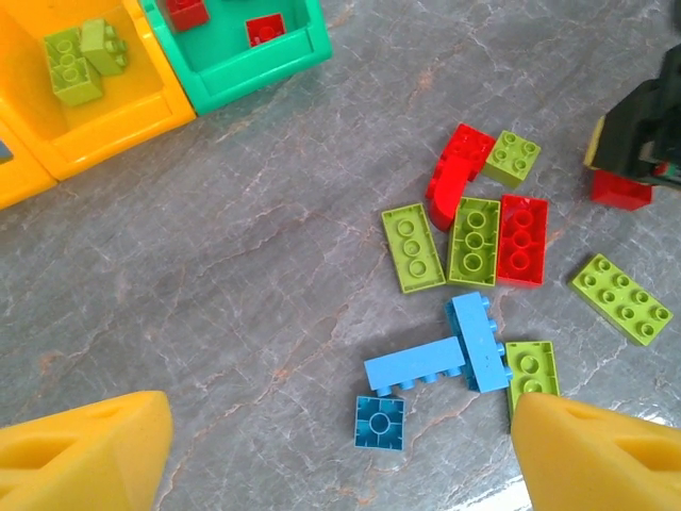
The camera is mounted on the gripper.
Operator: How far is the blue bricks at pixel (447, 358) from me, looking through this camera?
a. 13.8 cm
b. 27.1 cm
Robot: b.
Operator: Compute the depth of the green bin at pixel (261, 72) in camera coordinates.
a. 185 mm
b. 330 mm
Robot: b.
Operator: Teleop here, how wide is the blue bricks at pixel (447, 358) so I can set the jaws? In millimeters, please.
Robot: 19 mm
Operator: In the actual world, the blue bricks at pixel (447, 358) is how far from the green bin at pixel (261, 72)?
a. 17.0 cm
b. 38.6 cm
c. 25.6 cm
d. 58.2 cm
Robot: c.
